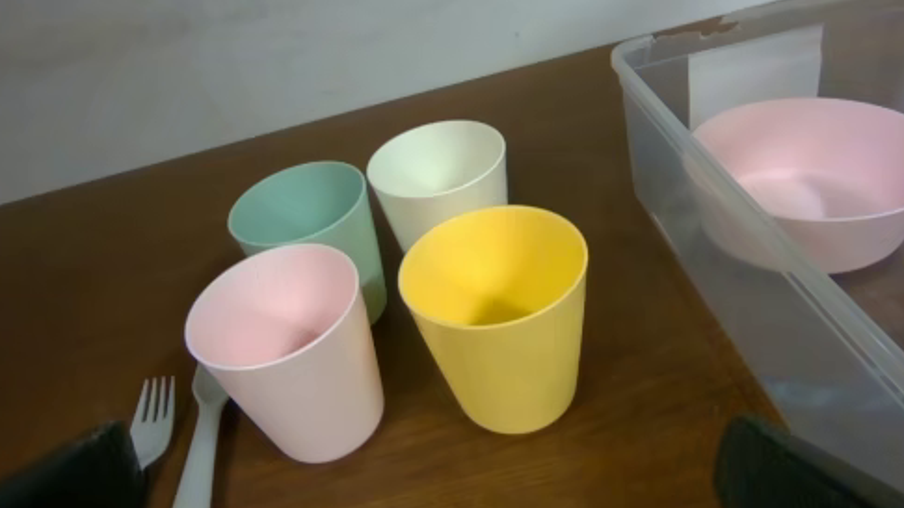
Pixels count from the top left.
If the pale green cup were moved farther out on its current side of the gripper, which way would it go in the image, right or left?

Left.

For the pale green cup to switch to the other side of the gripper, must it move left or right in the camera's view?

Right.

